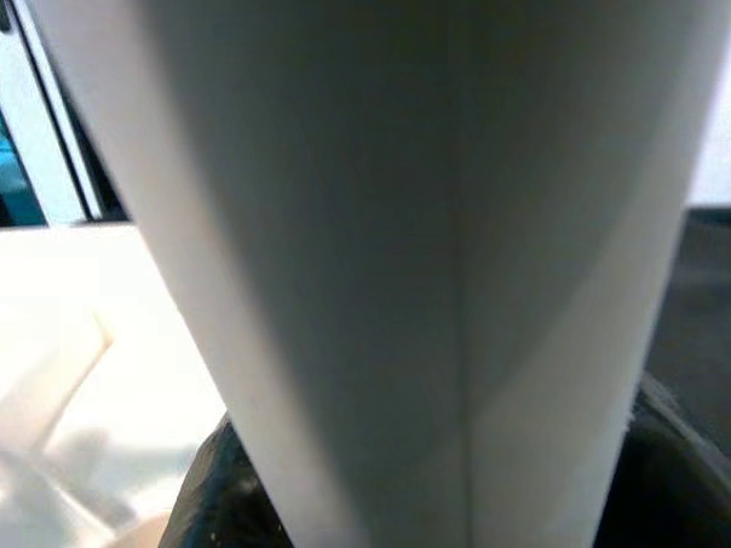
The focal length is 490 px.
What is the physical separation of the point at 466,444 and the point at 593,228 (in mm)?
26

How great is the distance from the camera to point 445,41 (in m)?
0.04

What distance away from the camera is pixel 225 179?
43 millimetres

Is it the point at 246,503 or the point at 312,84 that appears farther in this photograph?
the point at 246,503

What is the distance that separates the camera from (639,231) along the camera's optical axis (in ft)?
0.16

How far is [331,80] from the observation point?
0.04m

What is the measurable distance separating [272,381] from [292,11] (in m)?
0.04

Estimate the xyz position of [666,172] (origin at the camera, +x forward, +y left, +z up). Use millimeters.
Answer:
(48, -30, 10)

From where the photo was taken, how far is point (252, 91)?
0.04 meters

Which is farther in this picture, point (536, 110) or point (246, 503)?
point (246, 503)

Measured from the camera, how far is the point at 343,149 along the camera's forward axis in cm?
4.0

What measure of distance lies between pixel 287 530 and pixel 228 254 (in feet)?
0.12

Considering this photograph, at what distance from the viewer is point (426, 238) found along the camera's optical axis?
0.138 ft

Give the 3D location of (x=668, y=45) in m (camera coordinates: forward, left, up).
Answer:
(0.041, -0.026, 0.019)

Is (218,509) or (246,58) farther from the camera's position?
(218,509)

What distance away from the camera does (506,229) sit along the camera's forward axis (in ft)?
0.14

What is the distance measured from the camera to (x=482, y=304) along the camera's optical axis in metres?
0.04

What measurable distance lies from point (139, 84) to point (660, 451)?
0.231 ft

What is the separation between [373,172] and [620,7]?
0.02m

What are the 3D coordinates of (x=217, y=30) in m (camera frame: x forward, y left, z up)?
(0.038, 0.011, 0.019)
